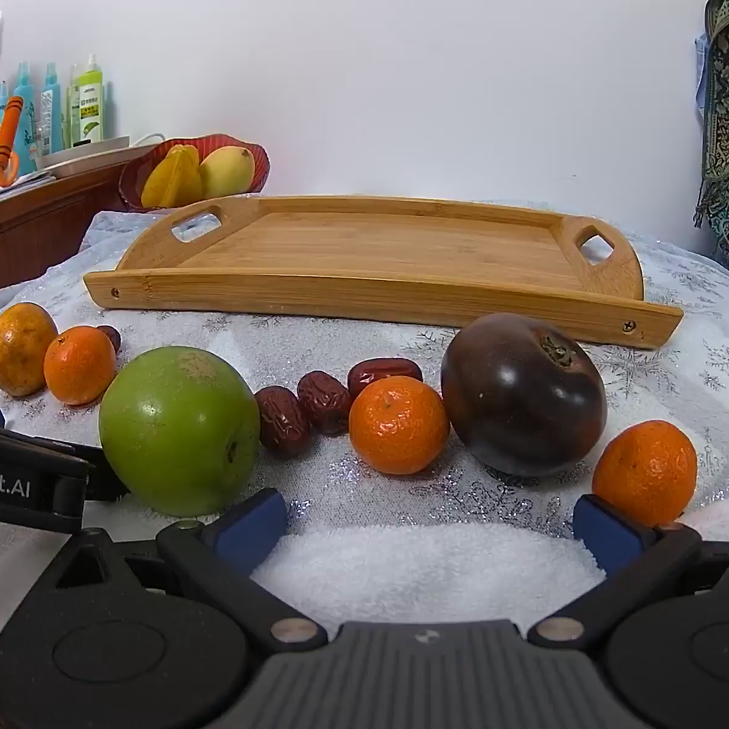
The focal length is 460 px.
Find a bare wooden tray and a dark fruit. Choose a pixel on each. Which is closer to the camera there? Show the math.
Bare wooden tray: pixel (373, 244), depth ≈ 35.2 cm
Dark fruit: pixel (523, 394), depth ≈ 14.5 cm
Compare the depths: 14.5 < 35.2
Closer to the camera: dark fruit
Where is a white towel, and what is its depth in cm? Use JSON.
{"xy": [423, 564], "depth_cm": 11.9}
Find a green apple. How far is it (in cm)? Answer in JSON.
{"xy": [178, 431], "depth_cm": 12.0}
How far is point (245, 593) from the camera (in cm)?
6.6
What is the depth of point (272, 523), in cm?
12.4
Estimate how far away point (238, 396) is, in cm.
13.9
